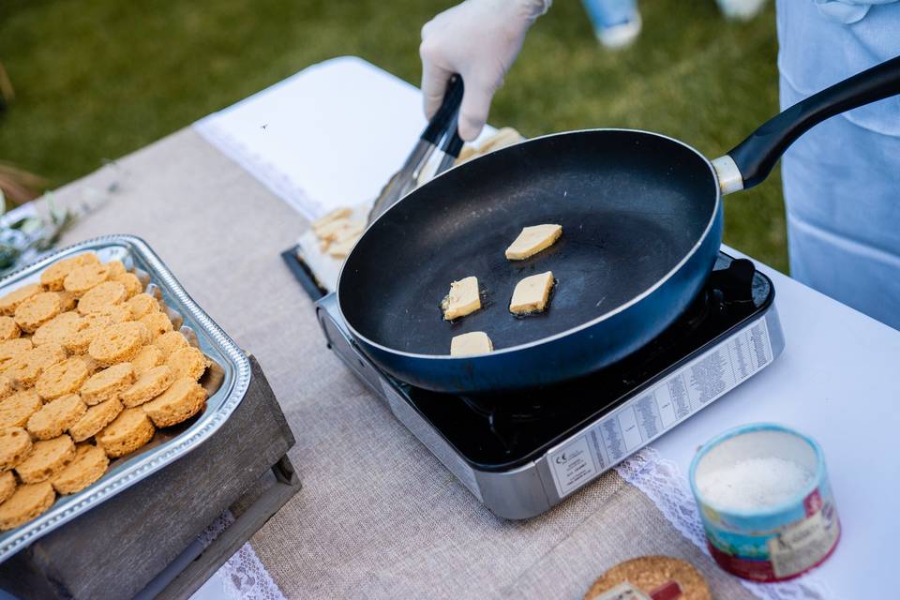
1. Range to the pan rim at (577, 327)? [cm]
Roughly 89.9cm from the viewpoint.
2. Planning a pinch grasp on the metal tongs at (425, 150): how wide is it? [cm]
Around 3.9cm, I'd say.
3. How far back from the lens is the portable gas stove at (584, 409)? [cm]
It's 95.4cm away.
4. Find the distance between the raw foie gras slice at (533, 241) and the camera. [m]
I'd estimate 1.074m.
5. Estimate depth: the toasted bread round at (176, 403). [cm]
About 96.1cm from the camera.
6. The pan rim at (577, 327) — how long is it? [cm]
It's about 27.3cm long.
